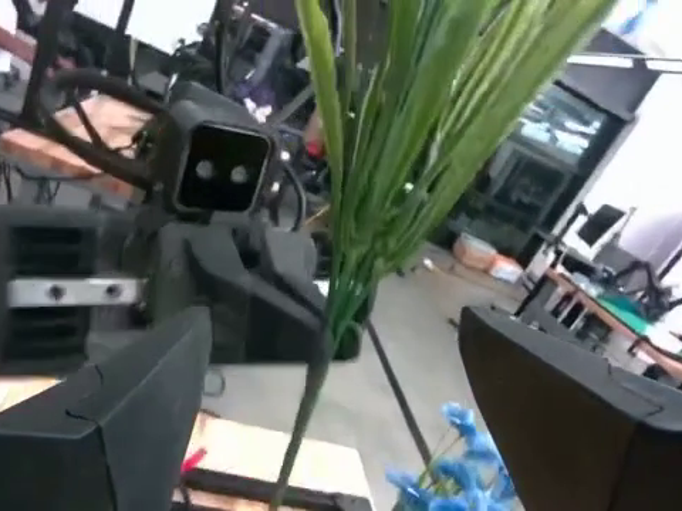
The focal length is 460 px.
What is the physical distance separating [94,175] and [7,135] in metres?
0.261

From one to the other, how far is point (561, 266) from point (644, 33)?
1.771 metres

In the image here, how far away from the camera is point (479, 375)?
10.0 cm

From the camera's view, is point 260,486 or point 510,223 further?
point 510,223

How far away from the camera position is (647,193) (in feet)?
17.041

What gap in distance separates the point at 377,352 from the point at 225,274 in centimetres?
292.2

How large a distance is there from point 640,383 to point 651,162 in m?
6.171

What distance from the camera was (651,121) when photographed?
17.160 feet

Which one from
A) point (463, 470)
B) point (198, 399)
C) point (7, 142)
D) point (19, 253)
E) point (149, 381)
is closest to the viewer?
point (149, 381)

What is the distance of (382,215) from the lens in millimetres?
138

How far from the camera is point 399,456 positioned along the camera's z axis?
2.205 metres

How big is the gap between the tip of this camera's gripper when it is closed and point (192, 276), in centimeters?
9.1

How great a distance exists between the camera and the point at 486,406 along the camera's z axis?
97 mm

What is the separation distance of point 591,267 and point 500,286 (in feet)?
7.106

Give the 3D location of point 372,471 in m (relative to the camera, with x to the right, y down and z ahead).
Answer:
(0.136, 0.943, 2.032)

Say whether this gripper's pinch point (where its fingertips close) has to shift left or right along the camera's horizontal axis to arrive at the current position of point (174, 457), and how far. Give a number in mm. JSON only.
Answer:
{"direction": "left", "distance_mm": 32}

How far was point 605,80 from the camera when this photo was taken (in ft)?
16.993

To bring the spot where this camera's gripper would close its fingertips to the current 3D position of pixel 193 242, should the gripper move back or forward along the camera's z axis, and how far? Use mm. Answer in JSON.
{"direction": "forward", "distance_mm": 70}

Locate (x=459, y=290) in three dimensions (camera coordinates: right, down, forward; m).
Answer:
(1.256, 0.369, 5.063)

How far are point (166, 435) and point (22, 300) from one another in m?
0.114

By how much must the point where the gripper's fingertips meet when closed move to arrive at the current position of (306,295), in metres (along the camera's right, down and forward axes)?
(-0.015, -0.002, 0.064)

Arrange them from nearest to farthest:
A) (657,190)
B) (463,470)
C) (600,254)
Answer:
(463,470), (600,254), (657,190)

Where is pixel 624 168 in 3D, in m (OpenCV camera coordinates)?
(3.126, -0.970, 5.339)

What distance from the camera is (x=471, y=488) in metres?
0.389

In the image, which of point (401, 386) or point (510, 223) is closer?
point (401, 386)

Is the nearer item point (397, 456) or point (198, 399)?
point (198, 399)

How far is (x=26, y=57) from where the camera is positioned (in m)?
1.365
